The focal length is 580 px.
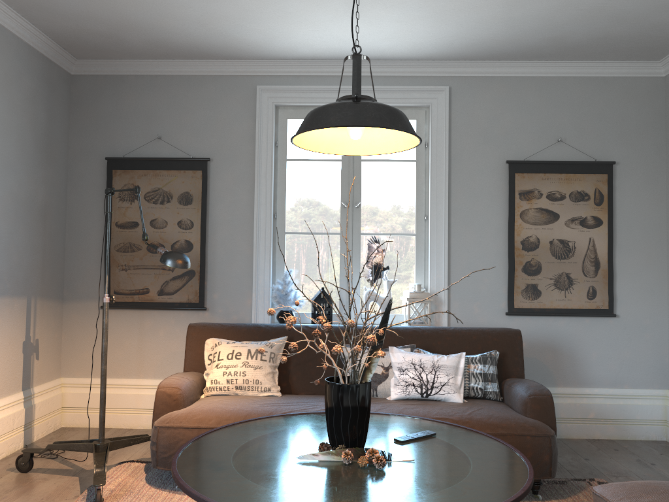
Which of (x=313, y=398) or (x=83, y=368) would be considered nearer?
(x=313, y=398)

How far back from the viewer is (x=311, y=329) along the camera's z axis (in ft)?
12.2

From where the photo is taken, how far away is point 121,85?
4419 mm

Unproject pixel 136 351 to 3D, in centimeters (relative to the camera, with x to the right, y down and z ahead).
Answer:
(-148, 78, 432)

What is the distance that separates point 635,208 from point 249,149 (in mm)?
2893

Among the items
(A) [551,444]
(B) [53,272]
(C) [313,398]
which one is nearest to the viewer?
(A) [551,444]

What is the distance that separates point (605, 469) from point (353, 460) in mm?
2189

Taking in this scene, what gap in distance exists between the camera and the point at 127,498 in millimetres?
2884

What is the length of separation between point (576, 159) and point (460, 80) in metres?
1.04

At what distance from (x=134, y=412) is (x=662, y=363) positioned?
12.7 ft

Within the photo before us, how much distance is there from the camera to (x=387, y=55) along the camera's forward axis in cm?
419

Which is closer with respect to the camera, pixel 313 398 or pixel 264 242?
pixel 313 398

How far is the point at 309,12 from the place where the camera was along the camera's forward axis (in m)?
3.52

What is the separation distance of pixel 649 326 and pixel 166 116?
3.91 meters

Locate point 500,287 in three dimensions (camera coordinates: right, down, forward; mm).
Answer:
(1223, 299, 4263)

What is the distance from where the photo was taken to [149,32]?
384cm

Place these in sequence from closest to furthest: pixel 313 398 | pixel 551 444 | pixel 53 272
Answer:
pixel 551 444 < pixel 313 398 < pixel 53 272

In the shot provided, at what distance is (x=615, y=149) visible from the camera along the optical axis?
4.29 metres

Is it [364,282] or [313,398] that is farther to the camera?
[364,282]

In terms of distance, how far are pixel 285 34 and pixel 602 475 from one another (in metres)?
3.37

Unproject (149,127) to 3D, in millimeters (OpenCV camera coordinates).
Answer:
(-1406, -911, 4399)

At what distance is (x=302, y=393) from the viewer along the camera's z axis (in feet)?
11.8

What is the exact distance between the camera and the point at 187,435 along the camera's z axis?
9.71 feet
